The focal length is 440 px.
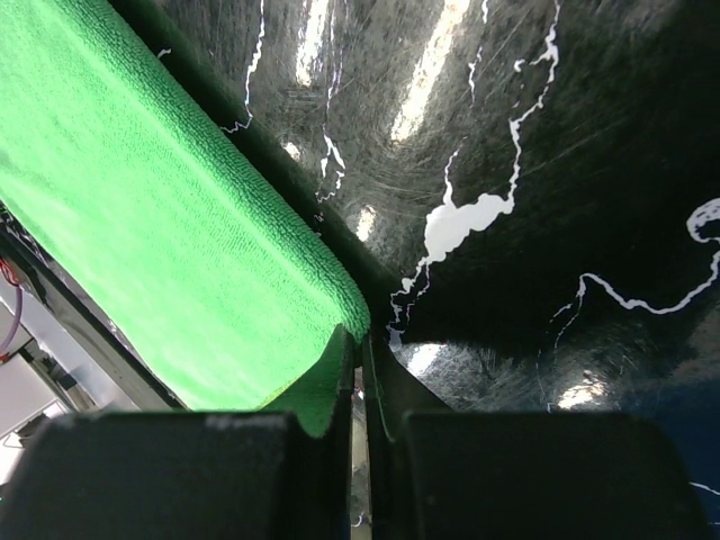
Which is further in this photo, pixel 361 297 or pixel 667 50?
pixel 361 297

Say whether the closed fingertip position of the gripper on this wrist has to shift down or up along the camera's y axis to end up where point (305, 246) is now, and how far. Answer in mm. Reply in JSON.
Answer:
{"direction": "up", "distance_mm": 28}

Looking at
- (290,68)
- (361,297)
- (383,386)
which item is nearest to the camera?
(383,386)

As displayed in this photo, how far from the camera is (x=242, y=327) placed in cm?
19.3

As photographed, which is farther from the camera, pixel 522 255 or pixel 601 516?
pixel 522 255

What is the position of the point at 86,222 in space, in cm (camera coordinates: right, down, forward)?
(-15.7, -3.0, 24.6)

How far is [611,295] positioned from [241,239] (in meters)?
0.112

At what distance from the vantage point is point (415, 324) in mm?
135

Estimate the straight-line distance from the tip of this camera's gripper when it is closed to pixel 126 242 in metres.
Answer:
0.147

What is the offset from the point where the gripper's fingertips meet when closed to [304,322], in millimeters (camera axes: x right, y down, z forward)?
(-19, -3, 6)

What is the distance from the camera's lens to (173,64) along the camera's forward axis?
13.9cm

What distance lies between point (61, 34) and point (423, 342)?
162 millimetres

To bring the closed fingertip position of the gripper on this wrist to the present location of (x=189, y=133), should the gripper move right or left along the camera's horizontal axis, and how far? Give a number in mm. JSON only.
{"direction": "left", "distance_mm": 52}

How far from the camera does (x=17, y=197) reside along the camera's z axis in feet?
1.027

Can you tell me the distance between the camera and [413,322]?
13.5 cm

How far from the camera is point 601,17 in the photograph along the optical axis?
67mm

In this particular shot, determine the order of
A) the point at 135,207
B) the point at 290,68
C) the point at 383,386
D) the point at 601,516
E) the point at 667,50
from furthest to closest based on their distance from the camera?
the point at 135,207 > the point at 290,68 > the point at 383,386 > the point at 667,50 > the point at 601,516

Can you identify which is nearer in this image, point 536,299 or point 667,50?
point 667,50

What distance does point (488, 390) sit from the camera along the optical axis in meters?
0.131

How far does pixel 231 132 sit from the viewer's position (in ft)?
0.457

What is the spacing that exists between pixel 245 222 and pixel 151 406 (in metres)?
0.415

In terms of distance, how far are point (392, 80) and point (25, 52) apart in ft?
0.567

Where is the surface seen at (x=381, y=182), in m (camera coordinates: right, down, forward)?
(0.004, -0.023, 0.113)

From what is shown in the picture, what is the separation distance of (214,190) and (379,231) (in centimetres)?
5.8

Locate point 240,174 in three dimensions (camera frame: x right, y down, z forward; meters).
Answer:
(-0.038, -0.030, 0.134)

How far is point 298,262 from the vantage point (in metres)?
0.133

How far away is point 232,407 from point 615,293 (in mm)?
239
